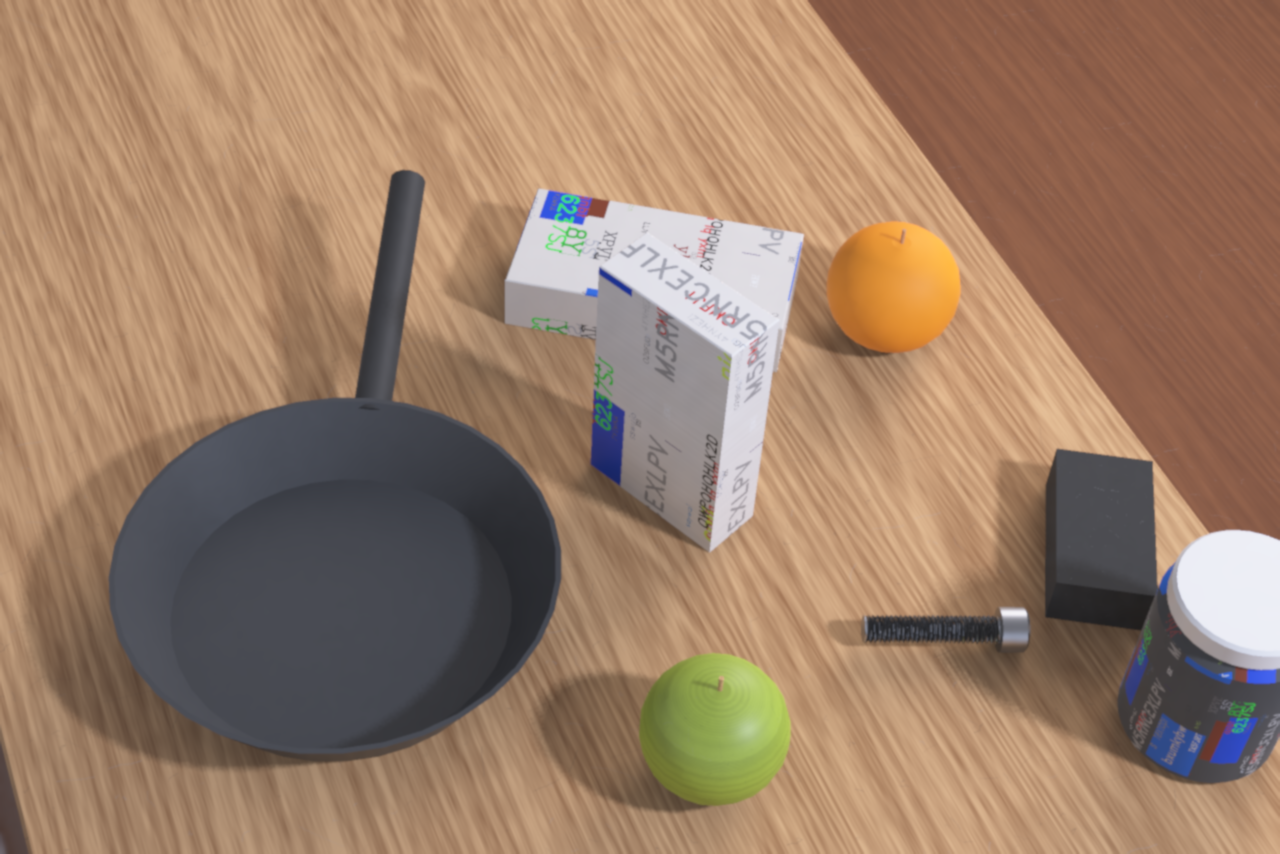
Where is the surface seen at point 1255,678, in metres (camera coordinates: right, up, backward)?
(0.302, -0.124, -1.007)

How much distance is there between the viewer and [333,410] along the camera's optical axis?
1.175 meters

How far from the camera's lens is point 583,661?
3.660 ft

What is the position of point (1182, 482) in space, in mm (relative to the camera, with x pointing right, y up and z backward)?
(592, -61, -2236)

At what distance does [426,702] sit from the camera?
1.089 metres

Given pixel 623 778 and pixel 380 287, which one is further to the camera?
pixel 380 287

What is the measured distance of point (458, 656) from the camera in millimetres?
1109

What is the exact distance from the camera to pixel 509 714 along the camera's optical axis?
109.1 cm

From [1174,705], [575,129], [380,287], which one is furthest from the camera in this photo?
[575,129]

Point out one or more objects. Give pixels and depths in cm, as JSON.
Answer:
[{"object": "block", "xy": [1100, 539], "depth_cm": 114.7}, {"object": "pan", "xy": [338, 559], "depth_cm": 114.9}]

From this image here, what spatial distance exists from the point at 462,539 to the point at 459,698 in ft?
0.354

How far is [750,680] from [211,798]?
0.927 ft

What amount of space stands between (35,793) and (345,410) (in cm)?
27.3

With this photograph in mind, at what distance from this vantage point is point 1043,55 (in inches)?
107.32

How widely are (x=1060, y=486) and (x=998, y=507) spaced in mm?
45

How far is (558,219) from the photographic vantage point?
50.87 inches

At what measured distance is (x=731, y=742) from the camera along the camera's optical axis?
1011 mm

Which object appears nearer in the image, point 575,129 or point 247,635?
point 247,635
